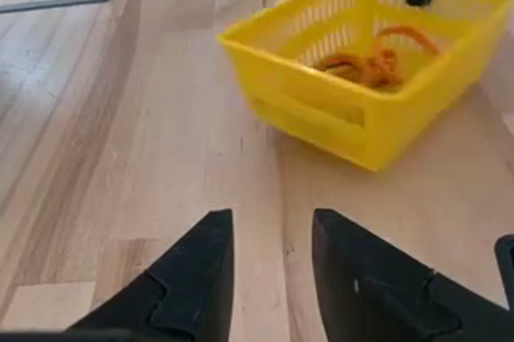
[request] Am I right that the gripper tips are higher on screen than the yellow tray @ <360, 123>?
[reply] No.
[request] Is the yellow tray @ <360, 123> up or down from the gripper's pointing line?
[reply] Move the gripper down.
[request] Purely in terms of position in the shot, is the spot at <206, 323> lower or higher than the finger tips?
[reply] In the shot, the spot at <206, 323> appears lower than the finger tips.
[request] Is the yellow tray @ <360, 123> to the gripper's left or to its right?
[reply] Right for the yellow tray @ <360, 123>.
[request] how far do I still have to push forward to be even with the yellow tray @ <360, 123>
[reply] 15.4 centimeters.
